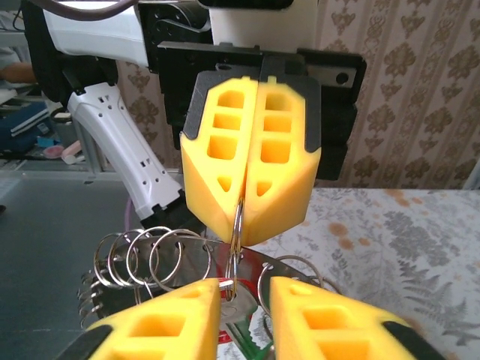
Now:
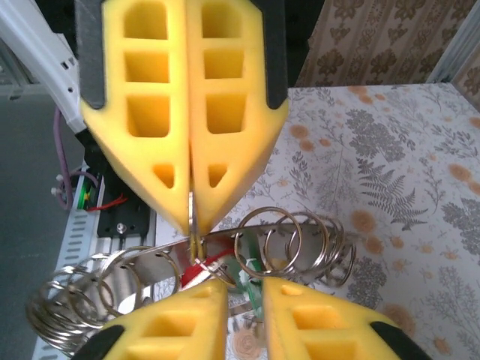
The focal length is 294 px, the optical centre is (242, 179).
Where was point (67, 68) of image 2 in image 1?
[144, 166]
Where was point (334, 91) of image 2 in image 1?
[371, 193]
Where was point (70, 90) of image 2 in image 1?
[144, 183]
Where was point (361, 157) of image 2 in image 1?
[402, 259]
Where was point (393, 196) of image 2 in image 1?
[441, 304]
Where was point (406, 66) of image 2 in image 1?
[441, 173]
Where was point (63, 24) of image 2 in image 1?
moved
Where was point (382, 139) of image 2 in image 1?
[423, 243]
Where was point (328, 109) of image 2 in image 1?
[365, 209]
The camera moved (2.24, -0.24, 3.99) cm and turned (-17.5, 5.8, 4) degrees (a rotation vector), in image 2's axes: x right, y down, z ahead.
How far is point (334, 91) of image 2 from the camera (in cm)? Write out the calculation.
In image 1: (371, 193)
Lens distortion: small
Corrected for the turn = (371, 193) rotated by (17.5, -5.8, -4) degrees = (338, 95)
Parallax in x = 338 - 334 = 4 px, too small to triangulate
Estimated depth ≈ 67.5 cm
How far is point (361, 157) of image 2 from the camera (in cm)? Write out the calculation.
In image 1: (402, 259)
Lens distortion: small
Corrected for the turn = (402, 259) rotated by (17.5, -5.8, -4) degrees = (363, 156)
Parallax in x = 363 - 361 = 2 px, too small to triangulate
Estimated depth ≈ 55.2 cm
